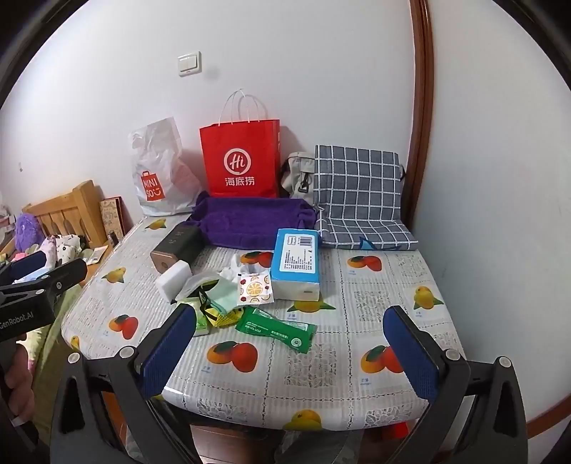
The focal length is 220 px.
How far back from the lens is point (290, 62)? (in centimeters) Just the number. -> 53.3
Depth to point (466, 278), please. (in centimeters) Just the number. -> 43.9
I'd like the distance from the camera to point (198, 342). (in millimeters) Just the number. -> 326
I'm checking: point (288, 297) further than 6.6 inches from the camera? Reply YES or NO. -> YES
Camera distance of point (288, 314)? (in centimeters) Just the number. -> 38.0
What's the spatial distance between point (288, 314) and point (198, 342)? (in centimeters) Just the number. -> 16.9
